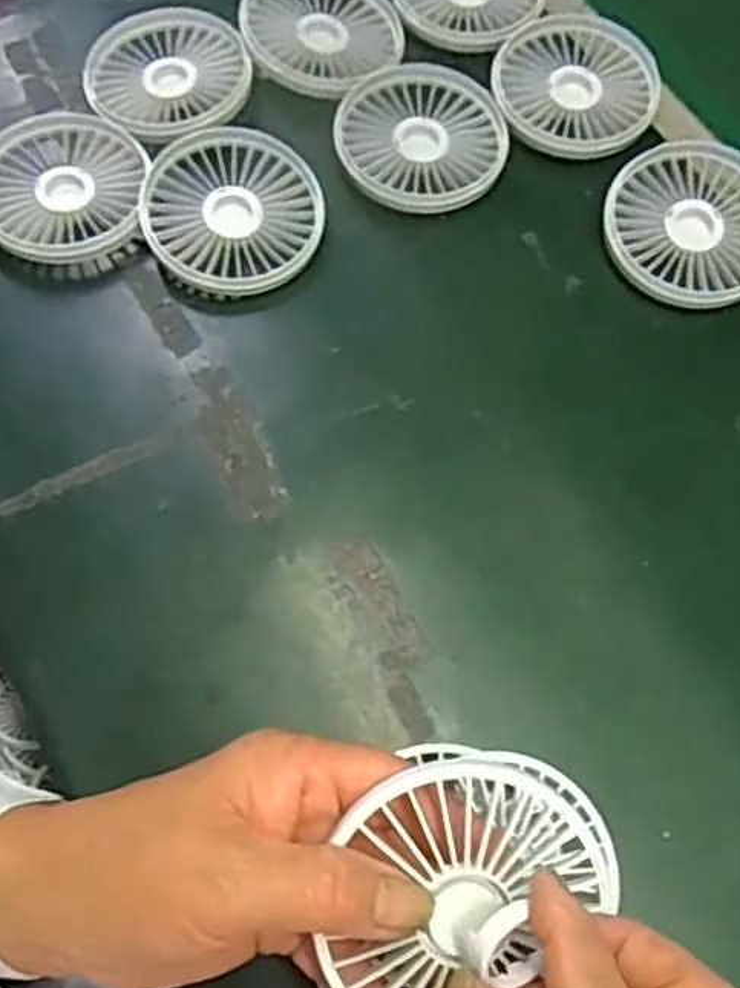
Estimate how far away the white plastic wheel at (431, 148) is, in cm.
47.4
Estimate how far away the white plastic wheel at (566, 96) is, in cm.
48.6
